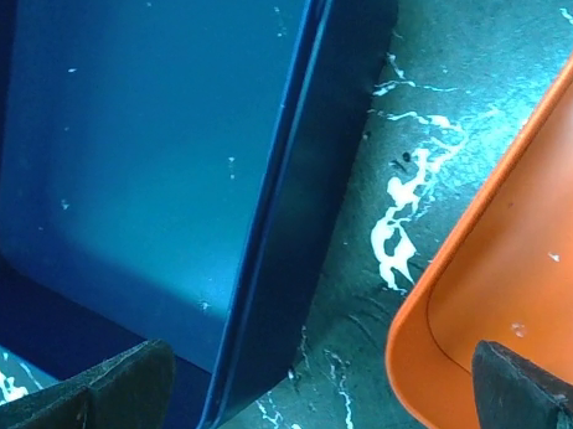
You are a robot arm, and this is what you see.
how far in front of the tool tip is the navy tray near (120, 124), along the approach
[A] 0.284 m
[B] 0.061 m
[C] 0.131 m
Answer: [C] 0.131 m
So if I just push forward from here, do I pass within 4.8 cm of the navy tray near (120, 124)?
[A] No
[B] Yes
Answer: [A] No
